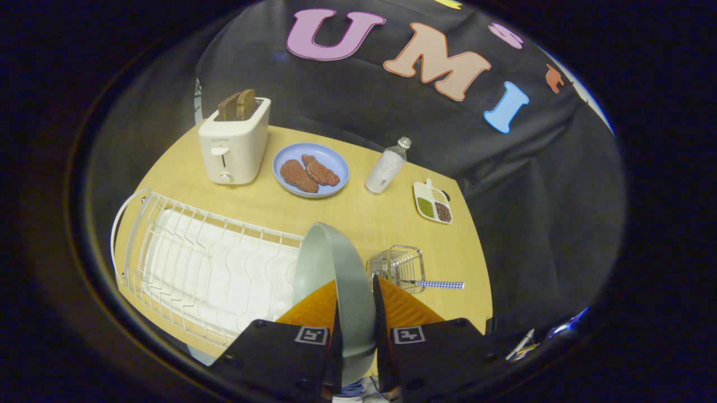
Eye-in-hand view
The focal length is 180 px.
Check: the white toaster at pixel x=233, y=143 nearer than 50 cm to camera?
yes
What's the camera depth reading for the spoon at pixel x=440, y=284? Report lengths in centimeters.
24.7 cm
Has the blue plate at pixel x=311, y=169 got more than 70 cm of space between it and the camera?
no
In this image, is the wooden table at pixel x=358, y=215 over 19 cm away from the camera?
yes
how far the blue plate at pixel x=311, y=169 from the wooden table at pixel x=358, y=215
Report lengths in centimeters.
18.7 cm
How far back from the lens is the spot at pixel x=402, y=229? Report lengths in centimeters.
48.1 cm
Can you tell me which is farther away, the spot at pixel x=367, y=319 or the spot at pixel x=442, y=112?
the spot at pixel x=442, y=112
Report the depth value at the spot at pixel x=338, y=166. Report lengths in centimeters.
50.8 cm
